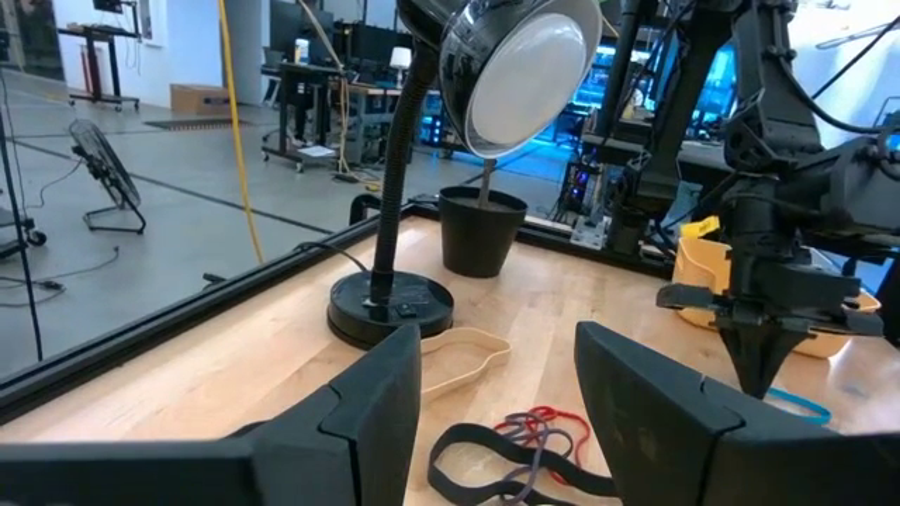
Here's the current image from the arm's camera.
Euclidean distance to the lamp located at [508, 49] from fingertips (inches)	9.0
